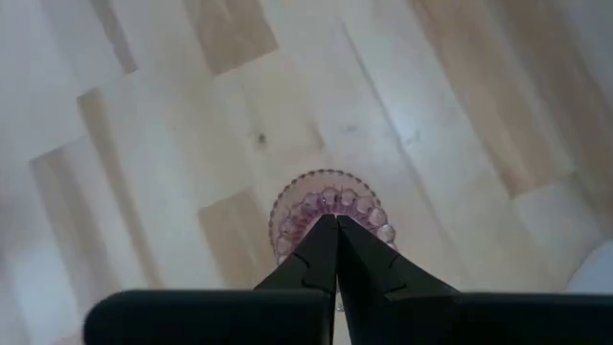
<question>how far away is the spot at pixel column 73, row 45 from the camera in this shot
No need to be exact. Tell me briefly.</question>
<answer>Roughly 20 centimetres.</answer>
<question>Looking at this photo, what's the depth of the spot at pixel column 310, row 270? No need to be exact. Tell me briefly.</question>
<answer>Estimated at 7 centimetres.</answer>
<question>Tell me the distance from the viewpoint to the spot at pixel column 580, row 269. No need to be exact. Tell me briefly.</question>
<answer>Approximately 18 centimetres.</answer>
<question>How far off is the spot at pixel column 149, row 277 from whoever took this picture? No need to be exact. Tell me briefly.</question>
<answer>I'd estimate 19 centimetres.</answer>
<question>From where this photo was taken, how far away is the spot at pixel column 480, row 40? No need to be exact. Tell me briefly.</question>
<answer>That's 20 centimetres.</answer>
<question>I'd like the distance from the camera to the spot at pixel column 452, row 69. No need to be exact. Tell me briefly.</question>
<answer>The camera is 20 centimetres from the spot at pixel column 452, row 69.</answer>
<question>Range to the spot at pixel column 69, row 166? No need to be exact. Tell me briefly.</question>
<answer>The camera is 20 centimetres from the spot at pixel column 69, row 166.</answer>
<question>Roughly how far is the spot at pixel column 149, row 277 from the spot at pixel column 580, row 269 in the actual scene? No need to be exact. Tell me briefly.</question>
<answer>Close to 26 centimetres.</answer>
